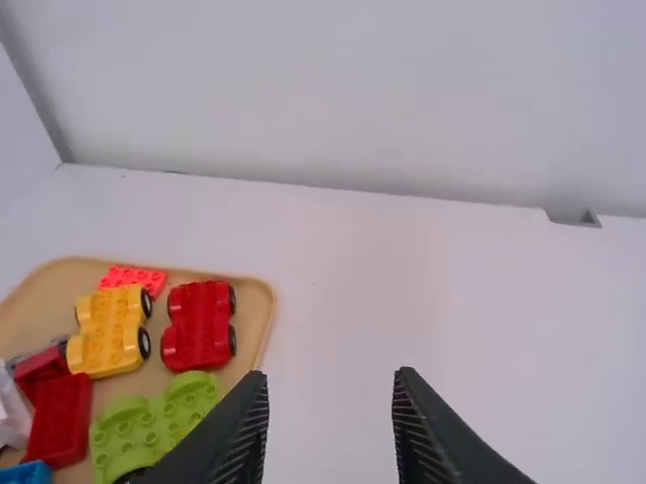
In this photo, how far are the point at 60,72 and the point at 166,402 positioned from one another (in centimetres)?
49.6

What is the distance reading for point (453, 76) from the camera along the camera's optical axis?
1.551 feet

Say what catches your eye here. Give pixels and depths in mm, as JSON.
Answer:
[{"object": "yellow wheeled block", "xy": [108, 333], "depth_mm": 344}]

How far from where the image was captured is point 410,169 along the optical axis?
561 millimetres

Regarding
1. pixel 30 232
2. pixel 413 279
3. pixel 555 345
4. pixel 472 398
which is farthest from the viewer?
pixel 30 232

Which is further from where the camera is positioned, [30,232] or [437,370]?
[30,232]

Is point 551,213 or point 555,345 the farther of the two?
point 551,213

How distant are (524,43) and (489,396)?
1.252ft

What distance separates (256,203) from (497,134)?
330mm

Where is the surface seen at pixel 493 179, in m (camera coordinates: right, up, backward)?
(0.227, 0.093, -0.553)

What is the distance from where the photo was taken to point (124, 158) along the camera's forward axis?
2.020 feet

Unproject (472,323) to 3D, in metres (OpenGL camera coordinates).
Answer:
(0.142, -0.078, -0.396)

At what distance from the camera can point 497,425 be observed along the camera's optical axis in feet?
1.051

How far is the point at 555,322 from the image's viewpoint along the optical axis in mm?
399

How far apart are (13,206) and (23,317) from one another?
0.223 m

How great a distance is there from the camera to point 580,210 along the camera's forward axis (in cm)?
56.4

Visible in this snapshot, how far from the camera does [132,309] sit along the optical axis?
0.363 meters

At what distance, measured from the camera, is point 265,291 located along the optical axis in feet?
1.357
